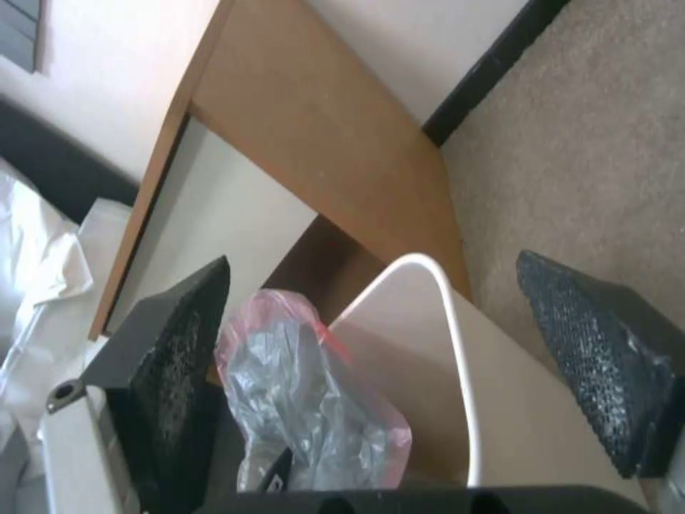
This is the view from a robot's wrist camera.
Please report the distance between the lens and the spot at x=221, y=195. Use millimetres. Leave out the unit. 379
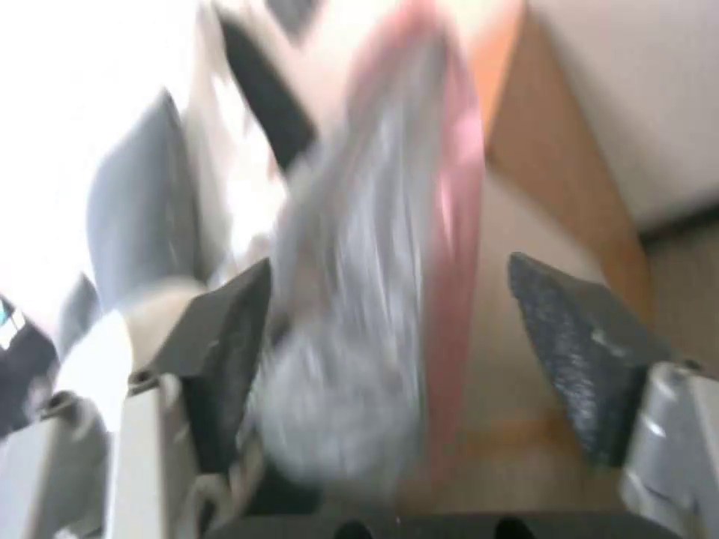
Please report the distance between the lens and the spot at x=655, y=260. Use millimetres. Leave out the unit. 682
